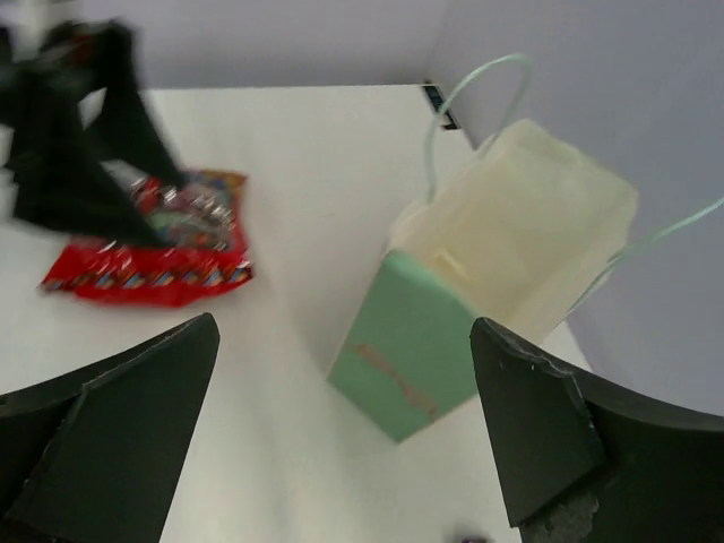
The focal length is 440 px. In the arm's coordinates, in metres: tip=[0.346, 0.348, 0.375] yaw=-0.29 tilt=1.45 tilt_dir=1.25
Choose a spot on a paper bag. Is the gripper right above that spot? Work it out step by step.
Paper bag: pixel (436, 334)
Where the gripper would land: (266, 476)
Offset right in the image ≈ 0.086 m
Offset up in the image ≈ 0.059 m
Image right, in the arm's axes = (cos(yaw), sin(yaw)) = (cos(-0.29), sin(-0.29)) = (0.958, -0.286)
Image up, in the arm's axes = (-sin(yaw), cos(yaw)) = (0.286, 0.958)
Move = offset right · image right + offset up · image up = 0.086 · (0.958, -0.286) + 0.059 · (0.286, 0.958) = (0.099, 0.032) m
Target = tip + move = (0.346, 0.348) + (0.099, 0.032) = (0.445, 0.380) m
Distance to move = √(0.099² + 0.032²) = 0.104 m
Lined up (within 0.02 m)? 0.104 ≥ 0.02, so no
